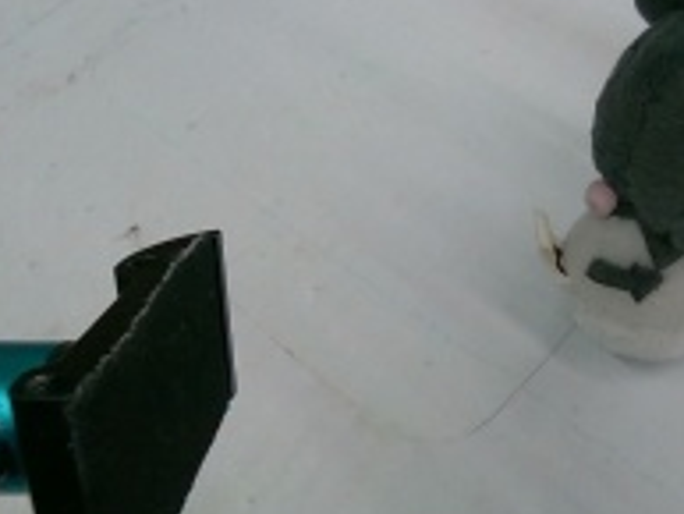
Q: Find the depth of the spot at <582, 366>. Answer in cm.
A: Looks like 23.7 cm.
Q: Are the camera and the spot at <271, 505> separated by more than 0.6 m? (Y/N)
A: N
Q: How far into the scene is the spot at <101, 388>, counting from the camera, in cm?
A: Looks like 7.5 cm.
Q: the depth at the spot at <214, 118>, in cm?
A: Maybe 34.5 cm.
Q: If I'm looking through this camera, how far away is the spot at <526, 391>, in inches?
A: The depth is 9.3 in.
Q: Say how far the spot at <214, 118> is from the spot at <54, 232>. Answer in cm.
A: Close to 8.1 cm.
